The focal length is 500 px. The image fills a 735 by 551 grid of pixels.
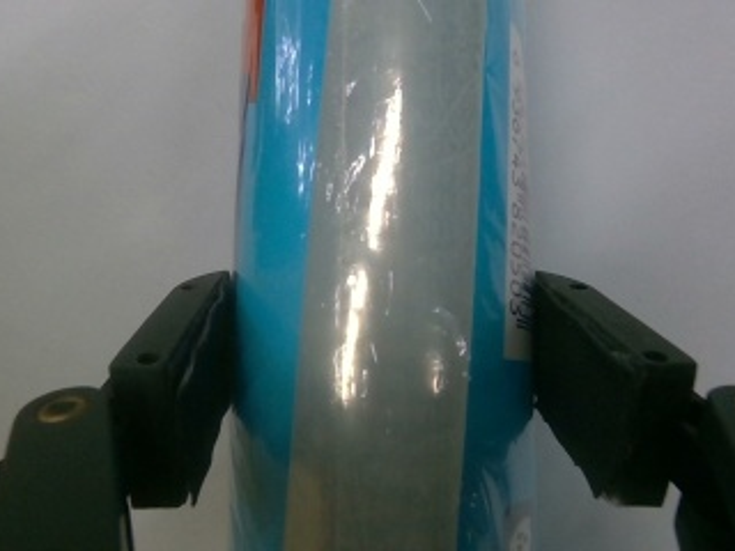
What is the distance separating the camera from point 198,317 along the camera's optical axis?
7.9 centimetres

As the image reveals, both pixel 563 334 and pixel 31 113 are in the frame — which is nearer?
pixel 563 334

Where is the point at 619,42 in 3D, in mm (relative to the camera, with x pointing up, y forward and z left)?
(62, 136, -66)

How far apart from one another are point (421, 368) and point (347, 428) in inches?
0.51

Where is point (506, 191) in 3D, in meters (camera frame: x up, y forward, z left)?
(0.013, 0.081, -0.022)

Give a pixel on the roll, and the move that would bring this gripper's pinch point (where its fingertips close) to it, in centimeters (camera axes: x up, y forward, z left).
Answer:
(384, 230), offset (1.4, -4.3, -0.1)

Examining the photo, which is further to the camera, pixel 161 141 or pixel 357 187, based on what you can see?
pixel 161 141

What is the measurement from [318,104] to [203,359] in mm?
43

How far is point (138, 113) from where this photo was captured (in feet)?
0.465

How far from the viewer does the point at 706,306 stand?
0.424 ft

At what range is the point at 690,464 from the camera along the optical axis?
0.219 feet

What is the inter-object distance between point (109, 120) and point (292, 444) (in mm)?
119

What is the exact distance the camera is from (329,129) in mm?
73

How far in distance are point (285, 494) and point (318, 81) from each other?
61 mm

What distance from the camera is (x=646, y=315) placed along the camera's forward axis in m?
0.130

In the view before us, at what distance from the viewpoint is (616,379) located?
7.0 centimetres

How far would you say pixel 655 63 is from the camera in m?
0.135

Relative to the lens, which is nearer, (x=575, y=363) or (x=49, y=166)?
(x=575, y=363)
